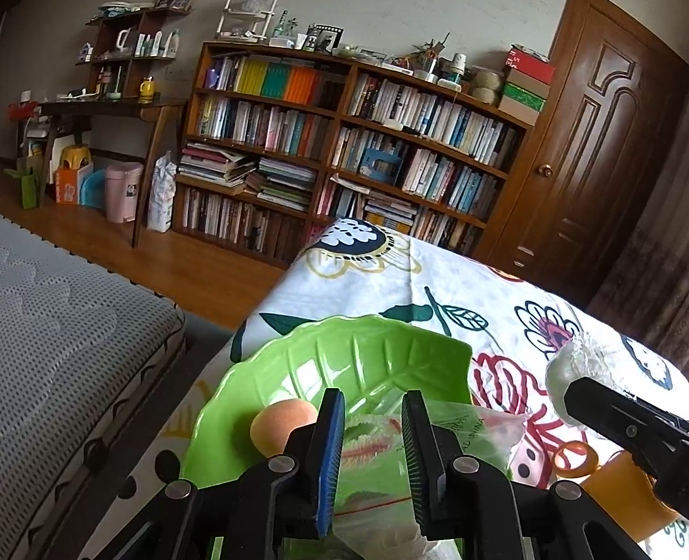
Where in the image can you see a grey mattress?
(25, 334)

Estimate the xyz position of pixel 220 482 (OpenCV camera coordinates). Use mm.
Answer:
(-60, 92, 131)

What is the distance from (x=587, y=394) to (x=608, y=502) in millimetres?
111

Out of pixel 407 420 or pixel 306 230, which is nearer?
pixel 407 420

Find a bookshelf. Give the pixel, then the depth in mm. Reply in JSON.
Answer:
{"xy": [346, 144], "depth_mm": 1483}

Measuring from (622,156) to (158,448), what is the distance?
210.7 centimetres

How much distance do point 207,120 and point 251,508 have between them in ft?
6.10

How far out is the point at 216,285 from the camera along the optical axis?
1480mm

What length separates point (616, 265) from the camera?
53.87 inches

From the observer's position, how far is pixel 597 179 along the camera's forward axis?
1.39 meters

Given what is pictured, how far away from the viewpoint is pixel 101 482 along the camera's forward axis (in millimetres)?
393

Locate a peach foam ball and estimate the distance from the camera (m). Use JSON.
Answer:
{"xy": [280, 422], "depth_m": 0.152}

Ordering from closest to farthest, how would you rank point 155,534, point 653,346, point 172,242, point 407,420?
point 155,534
point 407,420
point 653,346
point 172,242

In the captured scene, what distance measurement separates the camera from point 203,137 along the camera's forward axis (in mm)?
1552

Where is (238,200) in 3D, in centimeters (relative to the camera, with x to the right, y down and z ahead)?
(-54.6, -41.4, 167.0)

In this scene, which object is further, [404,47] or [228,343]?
[404,47]

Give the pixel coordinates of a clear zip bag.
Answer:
[457, 427]

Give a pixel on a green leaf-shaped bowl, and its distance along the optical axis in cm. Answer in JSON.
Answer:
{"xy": [369, 350], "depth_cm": 24.3}

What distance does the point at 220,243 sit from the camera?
1773 mm

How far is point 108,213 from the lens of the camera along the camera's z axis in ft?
5.49

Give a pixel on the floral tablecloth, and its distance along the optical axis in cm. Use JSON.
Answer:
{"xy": [502, 311], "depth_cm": 39.1}

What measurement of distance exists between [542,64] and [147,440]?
1851 mm

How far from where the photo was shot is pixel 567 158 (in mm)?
1394
